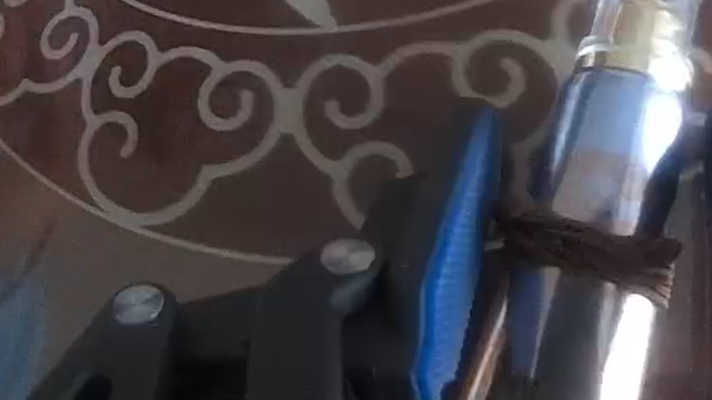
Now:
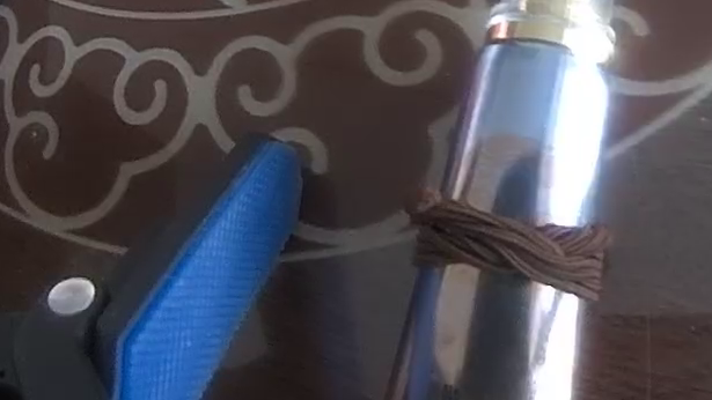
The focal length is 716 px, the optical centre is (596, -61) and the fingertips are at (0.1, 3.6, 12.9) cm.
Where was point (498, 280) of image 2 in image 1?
[578, 283]
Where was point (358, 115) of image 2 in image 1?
[443, 132]
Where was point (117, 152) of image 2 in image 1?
[199, 155]
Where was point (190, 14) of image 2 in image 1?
[278, 30]
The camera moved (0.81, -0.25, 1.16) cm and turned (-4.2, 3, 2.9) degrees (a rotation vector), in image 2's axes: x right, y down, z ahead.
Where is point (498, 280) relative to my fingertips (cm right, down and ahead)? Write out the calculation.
In image 1: (578, 283)
Lens distortion: too large to triangulate
Depth by eye ≈ 8.4 cm
Right of the camera ≈ -1.3 cm
Down from the camera ≈ 4.4 cm
From the fingertips = (right, down, depth) − fingertips = (-1.3, 4.4, 8.4) − (0.1, 3.6, 12.9) = (-1.4, 0.8, -4.5) cm
Is that point where the fingertips would close? maybe
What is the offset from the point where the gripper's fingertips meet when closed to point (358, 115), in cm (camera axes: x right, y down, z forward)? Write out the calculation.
In image 1: (443, 132)
Lens distortion: too large to triangulate
Depth by eye ≈ 11.9 cm
Right of the camera ≈ -4.2 cm
Down from the camera ≈ 3.1 cm
From the fingertips = (right, down, depth) − fingertips = (-4.2, 3.1, 11.9) − (0.1, 3.6, 12.9) = (-4.3, -0.5, -1.0) cm
Is that point where the fingertips would close? maybe
